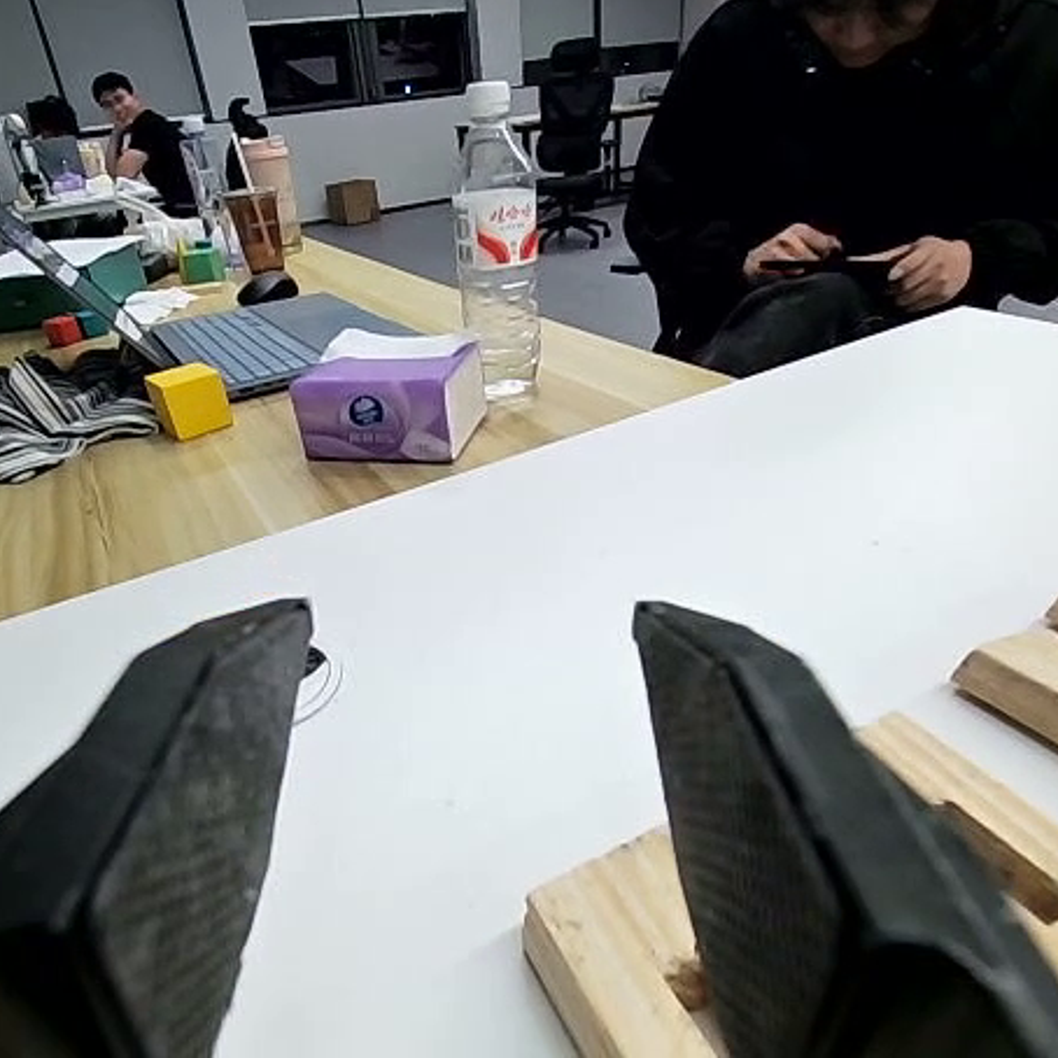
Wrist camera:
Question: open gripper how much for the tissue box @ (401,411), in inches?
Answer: 2.8

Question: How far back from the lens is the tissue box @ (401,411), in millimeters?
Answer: 483

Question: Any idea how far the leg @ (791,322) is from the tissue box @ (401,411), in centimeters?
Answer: 54.8

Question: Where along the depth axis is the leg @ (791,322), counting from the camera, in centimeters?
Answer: 80.0

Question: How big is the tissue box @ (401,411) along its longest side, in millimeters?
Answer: 136

